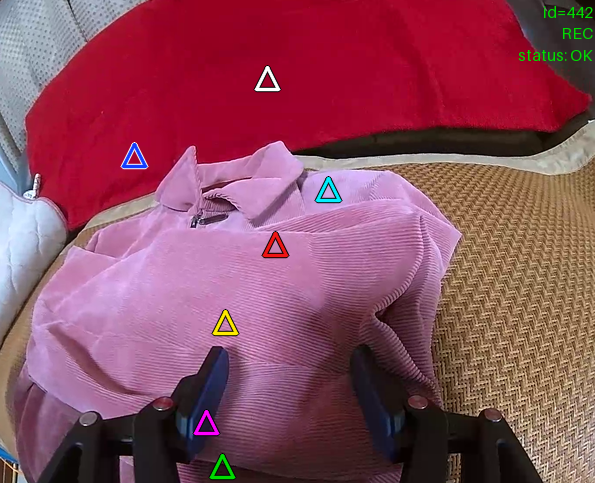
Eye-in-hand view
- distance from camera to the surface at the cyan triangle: 22.0 cm
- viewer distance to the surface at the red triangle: 14.2 cm
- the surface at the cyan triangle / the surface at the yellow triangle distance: 14.3 cm
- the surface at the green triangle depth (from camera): 7.5 cm
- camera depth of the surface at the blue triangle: 41.8 cm
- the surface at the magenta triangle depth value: 6.8 cm
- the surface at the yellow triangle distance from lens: 12.0 cm
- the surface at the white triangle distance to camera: 35.7 cm
